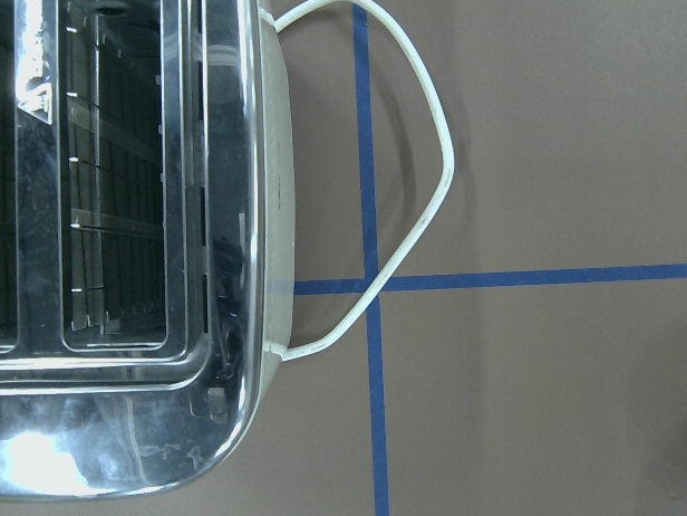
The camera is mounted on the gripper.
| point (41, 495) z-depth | 19cm |
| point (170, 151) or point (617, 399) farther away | point (617, 399) |
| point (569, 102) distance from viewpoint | 37cm |
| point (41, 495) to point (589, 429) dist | 34cm |
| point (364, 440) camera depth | 37cm |
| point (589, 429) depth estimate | 37cm |
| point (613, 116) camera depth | 37cm |
